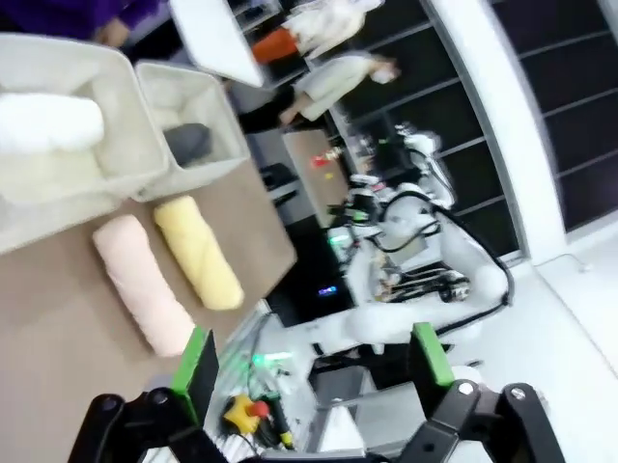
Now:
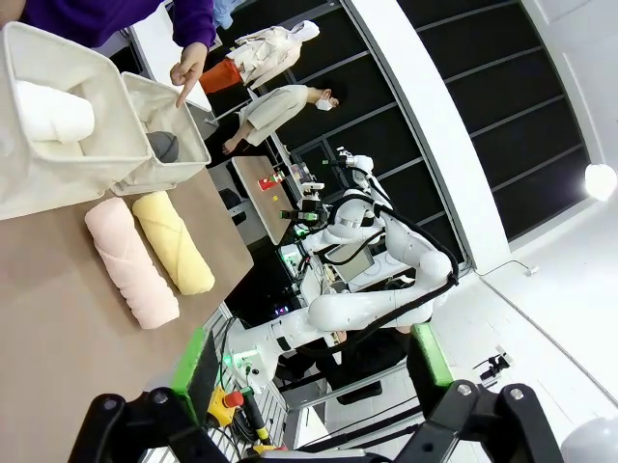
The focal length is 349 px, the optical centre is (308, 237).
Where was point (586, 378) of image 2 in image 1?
out of view
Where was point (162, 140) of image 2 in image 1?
[192, 134]
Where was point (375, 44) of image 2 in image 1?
[436, 16]
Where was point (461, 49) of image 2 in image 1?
[526, 27]
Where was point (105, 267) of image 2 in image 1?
[116, 290]
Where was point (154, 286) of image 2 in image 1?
[168, 311]
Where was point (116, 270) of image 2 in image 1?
[127, 295]
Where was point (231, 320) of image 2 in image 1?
[267, 316]
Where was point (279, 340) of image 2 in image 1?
[314, 345]
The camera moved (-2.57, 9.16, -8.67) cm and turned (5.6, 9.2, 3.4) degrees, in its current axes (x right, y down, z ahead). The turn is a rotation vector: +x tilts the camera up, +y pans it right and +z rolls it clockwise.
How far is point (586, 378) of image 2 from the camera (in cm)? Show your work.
Match in image 1: out of view, so can't triangulate
Depth ≈ 181.6 cm
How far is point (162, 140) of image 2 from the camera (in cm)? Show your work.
Match in image 1: (192, 134)
Lens distortion: too large to triangulate
Depth ≈ 71.3 cm
